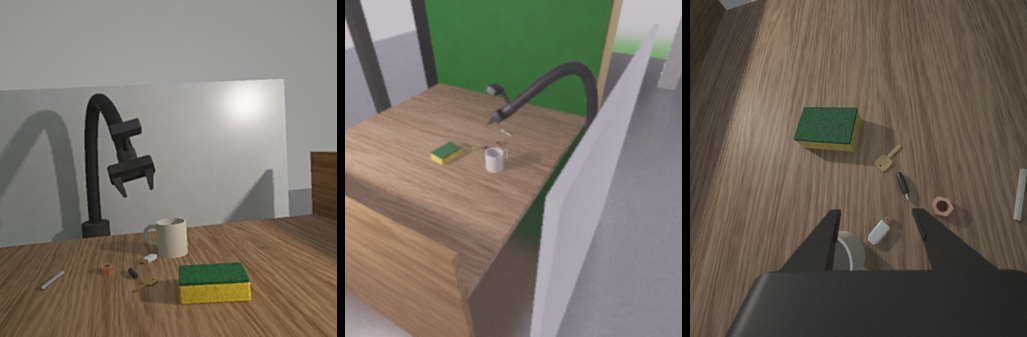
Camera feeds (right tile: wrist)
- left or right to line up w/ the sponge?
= left
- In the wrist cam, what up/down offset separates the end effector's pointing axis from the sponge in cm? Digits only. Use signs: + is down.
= -0.9
